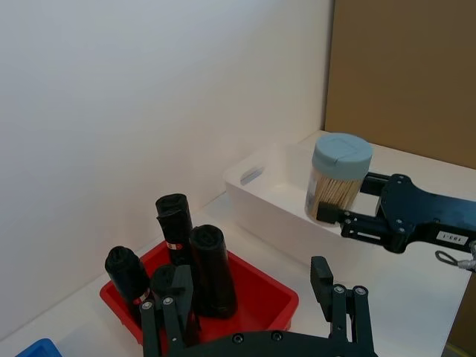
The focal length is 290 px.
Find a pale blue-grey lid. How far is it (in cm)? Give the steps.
Location: (343, 155)
Endpoints: (314, 150), (370, 163)
Size in the image = sqrt((370 - 314)**2 + (163 - 150)**2) = 57 px
Real size ~ 4.8 cm
Distance = focal length * real size / size in the image = 290 * 4.8 / 57 = 24.4 cm
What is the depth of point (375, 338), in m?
0.40
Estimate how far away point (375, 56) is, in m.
0.73
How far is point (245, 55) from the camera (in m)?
0.60
